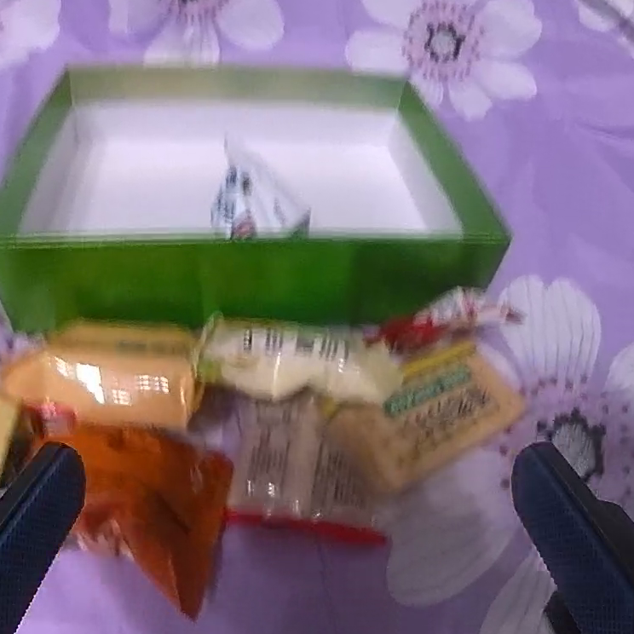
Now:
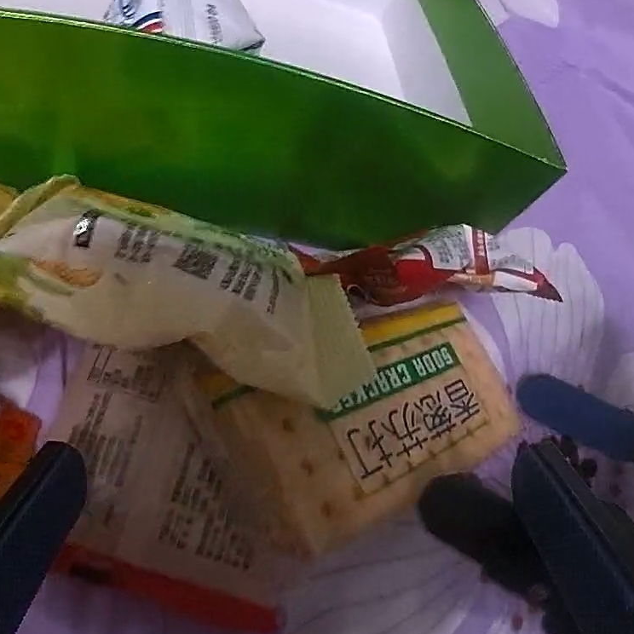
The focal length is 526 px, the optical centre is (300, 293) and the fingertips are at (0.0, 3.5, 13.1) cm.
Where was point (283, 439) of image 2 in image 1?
[369, 431]
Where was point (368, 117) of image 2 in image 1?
[384, 246]
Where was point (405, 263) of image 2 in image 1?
[416, 323]
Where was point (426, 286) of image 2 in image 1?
[437, 335]
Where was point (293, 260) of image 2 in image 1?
[356, 335]
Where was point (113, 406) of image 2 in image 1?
[273, 432]
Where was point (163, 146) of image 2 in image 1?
[267, 287]
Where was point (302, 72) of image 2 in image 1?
[333, 237]
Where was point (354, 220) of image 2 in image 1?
[392, 302]
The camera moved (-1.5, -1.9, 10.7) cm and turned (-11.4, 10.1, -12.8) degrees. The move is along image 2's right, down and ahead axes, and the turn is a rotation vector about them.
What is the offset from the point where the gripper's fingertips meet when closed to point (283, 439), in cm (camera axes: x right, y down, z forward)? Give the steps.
Same point in image 1: (369, 431)
Lens distortion: small
Without the rotation = (369, 431) rotated by (11.4, -10.1, 12.8) degrees = (256, 325)
Shift in y = 325 - 439 = -114 px
Pixels from centre = 325 - 293 = 32 px
Depth = (focal length * move down - pixels from centre * move ahead) / shift = (526 * (-1.9) - 32 * 10.7) / (-114) = (-999.4 - 342.4) / (-114) = -1341.8 / (-114) = 11.8 cm
Right of the camera = (x - centre x) * depth / focal length = (283 - 300) * 11.8 / 526 = -0.4 cm
Down from the camera = (y - centre y) * depth / focal length = (439 - 293) * 11.8 / 526 = 3.3 cm
From the fingertips = (right, down, depth) - fingertips = (-0.4, 3.3, 11.8) - (0.0, 3.5, 13.1) = (-0.4, -0.2, -1.3) cm
Between the fingers? yes
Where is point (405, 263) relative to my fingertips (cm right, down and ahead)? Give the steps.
Same point in image 1: (416, 323)
Lens distortion: small
Without the rotation = (416, 323) rotated by (11.4, -10.1, 12.8) degrees = (325, 233)
Shift in x = 325 - 405 = -80 px
Pixels from centre = 325 - 300 = 25 px
Depth = (focal length * move right - pixels from centre * move ahead) / shift = (526 * (-1.5) - 25 * 10.7) / (-80) = (-789 - 267.5) / (-80) = -1056.5 / (-80) = 13.2 cm
Right of the camera = (x - centre x) * depth / focal length = (405 - 300) * 13.2 / 526 = 2.6 cm
Down from the camera = (y - centre y) * depth / focal length = (263 - 293) * 13.2 / 526 = -0.8 cm
From the fingertips = (right, down, depth) - fingertips = (2.6, -0.8, 13.2) - (0.0, 3.5, 13.1) = (2.6, -4.3, 0.1) cm
Between the fingers? no
